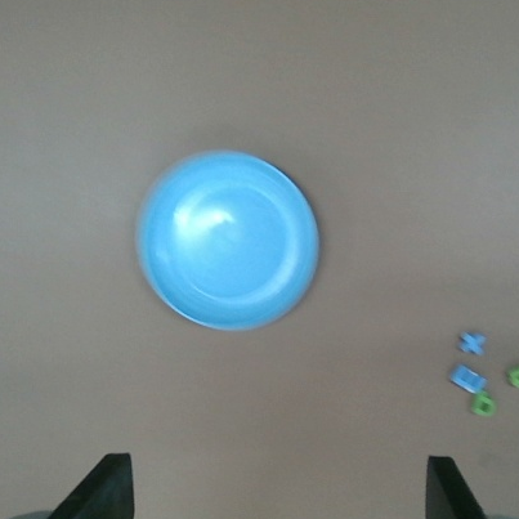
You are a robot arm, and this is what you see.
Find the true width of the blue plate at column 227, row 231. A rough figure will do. Approximately 20 cm.
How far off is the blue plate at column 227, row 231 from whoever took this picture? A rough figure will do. Maybe 59 cm.
